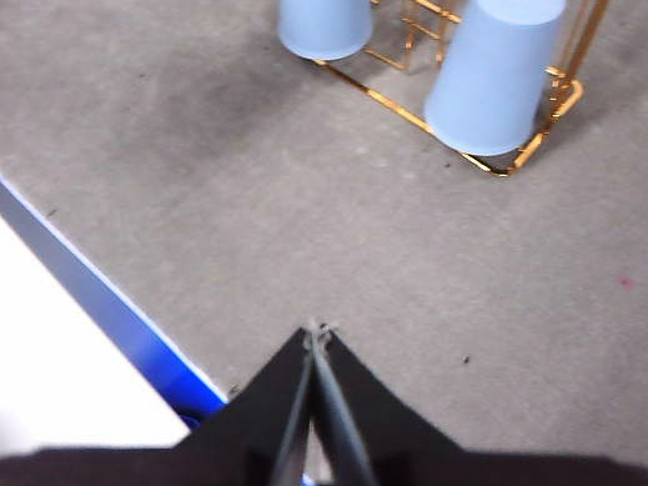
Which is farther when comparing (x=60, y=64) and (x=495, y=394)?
(x=60, y=64)

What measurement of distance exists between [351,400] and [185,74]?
0.486 metres

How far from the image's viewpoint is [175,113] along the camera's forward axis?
1.650ft

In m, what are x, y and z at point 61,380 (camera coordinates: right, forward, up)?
(-0.183, 0.396, -0.096)

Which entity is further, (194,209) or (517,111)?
(194,209)

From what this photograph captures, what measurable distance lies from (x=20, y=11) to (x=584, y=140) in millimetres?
560

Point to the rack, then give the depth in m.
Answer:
(561, 96), 0.442 m

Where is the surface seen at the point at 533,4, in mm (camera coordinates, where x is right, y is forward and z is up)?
(127, 341, 145)

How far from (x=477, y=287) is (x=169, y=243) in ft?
0.783

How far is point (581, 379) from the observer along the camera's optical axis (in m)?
0.382

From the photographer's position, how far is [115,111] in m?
0.506

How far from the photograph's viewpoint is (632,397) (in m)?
0.375

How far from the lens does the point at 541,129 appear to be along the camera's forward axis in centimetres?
47.3

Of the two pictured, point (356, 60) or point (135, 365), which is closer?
point (135, 365)

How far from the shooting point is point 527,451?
363 millimetres

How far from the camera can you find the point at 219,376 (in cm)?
39.2

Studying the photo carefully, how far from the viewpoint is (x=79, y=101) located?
0.513 m

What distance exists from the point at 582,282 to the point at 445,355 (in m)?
0.117
